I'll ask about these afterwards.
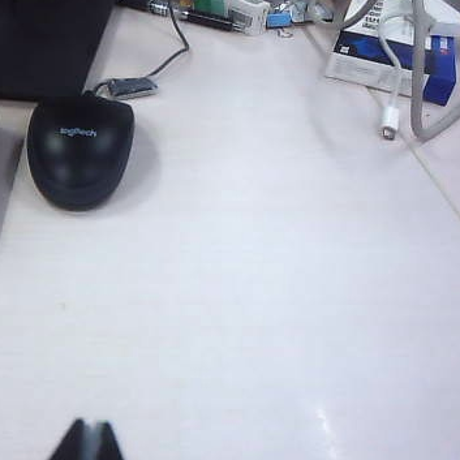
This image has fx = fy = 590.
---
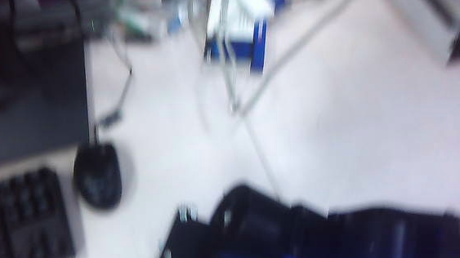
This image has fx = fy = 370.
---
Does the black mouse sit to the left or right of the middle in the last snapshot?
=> Left.
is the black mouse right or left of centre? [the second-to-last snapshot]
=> Left.
